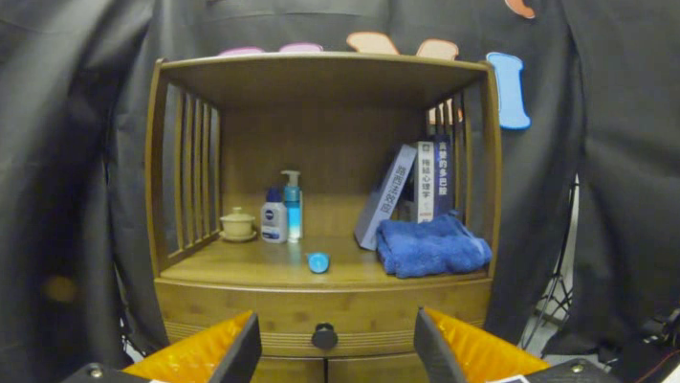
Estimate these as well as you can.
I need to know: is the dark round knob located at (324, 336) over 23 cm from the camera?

yes

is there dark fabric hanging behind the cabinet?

yes, dark fabric hangs behind it.

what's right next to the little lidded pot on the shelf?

a small white bottle with a dark blue cap is next to it.

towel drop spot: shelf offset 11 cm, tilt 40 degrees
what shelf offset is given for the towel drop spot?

11 cm

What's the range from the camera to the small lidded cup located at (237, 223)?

67.8 cm

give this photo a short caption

gripper facing a wooden cabinet

